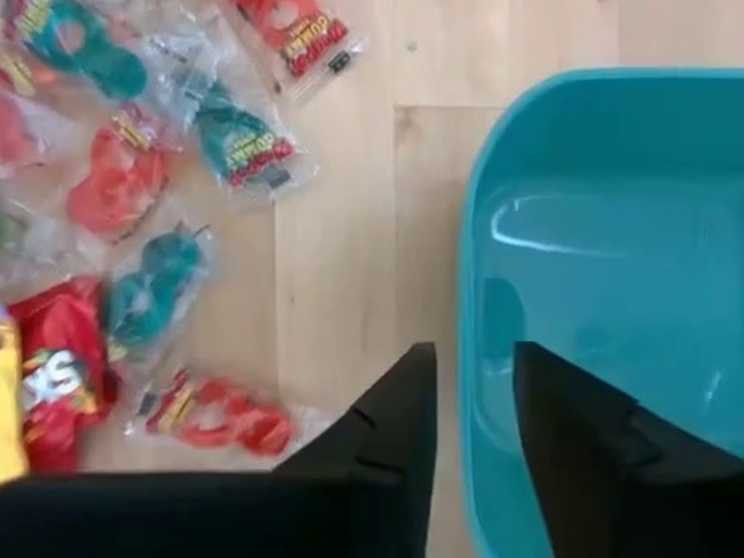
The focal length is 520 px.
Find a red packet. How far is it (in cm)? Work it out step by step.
Position in the image: (66, 377)
Edges: (25, 380), (107, 370)
Apparent span = √((107 - 25)² + (380 - 370)²) = 83 px
True span ≈ 2.7 cm
Depth = focal length × true span / apparent span = 520 × 2.7 / 83 = 16.9 cm
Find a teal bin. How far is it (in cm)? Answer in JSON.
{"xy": [697, 228], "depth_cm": 22.2}
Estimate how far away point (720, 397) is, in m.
0.221
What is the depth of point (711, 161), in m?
0.204
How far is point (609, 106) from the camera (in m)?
0.153
